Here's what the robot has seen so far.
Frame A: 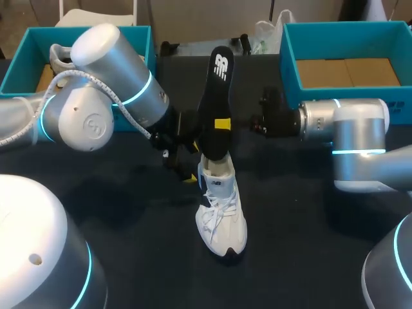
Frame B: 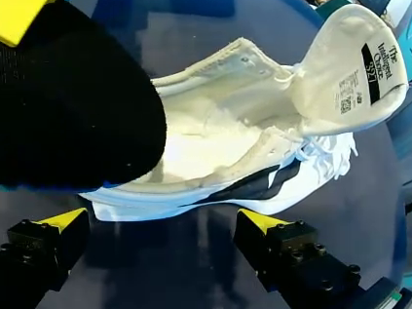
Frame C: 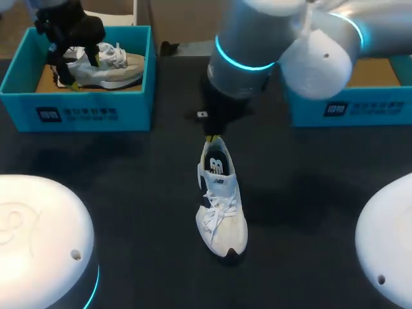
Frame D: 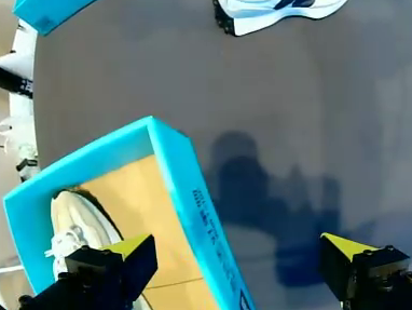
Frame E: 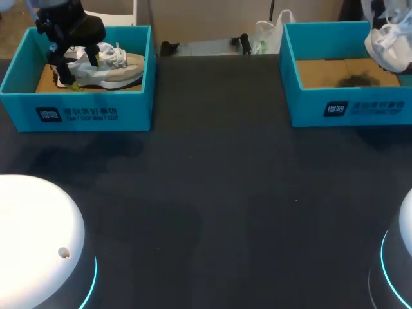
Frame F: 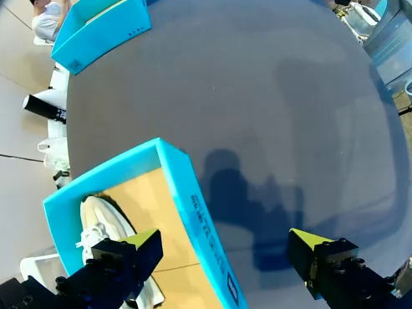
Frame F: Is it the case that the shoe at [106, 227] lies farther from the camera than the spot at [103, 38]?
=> No.
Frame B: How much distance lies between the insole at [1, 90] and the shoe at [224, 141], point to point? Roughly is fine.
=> The 3D distance between the insole at [1, 90] and the shoe at [224, 141] comes to 17 centimeters.
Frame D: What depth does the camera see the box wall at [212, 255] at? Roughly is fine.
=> The distance from the camera to the box wall at [212, 255] is 23 centimeters.
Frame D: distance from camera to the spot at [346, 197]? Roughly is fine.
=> From the lens, the spot at [346, 197] is about 30 centimeters away.
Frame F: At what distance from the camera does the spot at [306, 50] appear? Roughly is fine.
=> The distance between the lens and the spot at [306, 50] is 35 centimeters.
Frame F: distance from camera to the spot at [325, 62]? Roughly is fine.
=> The distance from the camera to the spot at [325, 62] comes out to 34 centimeters.
